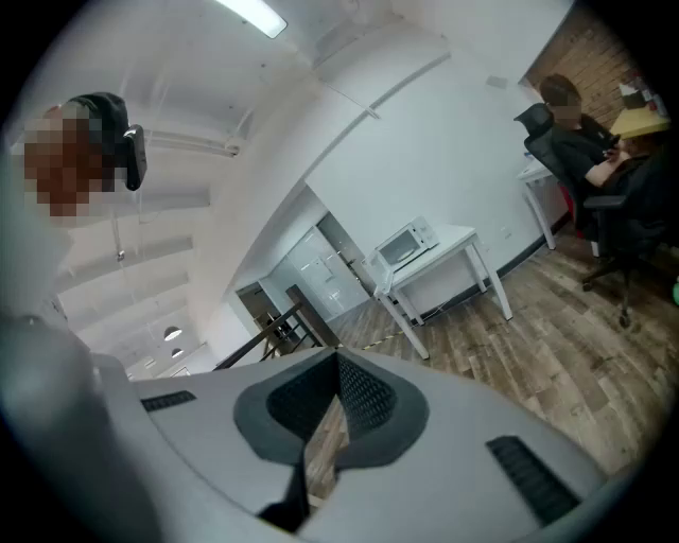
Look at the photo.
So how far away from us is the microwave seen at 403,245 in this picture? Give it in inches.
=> 49.0
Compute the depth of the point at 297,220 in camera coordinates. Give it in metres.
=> 3.908
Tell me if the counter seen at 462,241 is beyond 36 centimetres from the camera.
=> Yep.
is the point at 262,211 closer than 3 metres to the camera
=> Yep.
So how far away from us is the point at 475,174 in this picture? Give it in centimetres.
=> 110.4
